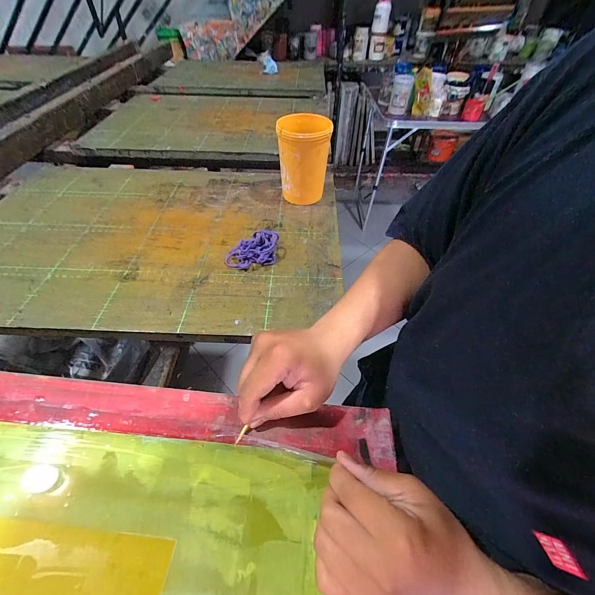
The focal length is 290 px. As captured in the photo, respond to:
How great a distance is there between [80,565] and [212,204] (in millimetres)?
489

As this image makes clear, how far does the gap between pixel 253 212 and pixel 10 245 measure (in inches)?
15.03

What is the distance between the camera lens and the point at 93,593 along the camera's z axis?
18.0cm

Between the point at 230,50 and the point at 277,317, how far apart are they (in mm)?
2670

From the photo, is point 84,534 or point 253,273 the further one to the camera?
point 253,273

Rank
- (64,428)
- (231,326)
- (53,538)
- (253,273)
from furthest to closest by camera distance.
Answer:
1. (253,273)
2. (231,326)
3. (64,428)
4. (53,538)

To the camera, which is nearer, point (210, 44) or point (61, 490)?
point (61, 490)

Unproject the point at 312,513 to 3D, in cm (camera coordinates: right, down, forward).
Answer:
(1.1, 15.7, 21.4)

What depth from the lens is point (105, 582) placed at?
18.3cm

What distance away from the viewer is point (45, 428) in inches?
9.37

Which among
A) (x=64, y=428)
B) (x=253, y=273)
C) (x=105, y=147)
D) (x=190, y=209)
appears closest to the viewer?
(x=64, y=428)

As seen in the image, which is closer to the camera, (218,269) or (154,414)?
(154,414)

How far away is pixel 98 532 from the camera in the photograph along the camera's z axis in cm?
19.8

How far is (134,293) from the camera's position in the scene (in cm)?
39.2

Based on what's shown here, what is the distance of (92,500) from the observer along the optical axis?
20.9 centimetres

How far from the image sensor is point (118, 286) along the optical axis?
39.9 centimetres

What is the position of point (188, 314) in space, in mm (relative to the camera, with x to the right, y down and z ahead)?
(-136, 21, 369)

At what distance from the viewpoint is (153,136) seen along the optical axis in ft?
2.48

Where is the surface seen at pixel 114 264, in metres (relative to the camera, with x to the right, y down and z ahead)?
(-0.268, -0.048, 0.431)

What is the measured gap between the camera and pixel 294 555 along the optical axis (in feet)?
0.65

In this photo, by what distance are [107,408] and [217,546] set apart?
0.14 metres

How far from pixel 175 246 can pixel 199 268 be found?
0.07 m

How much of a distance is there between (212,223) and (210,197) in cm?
8.3
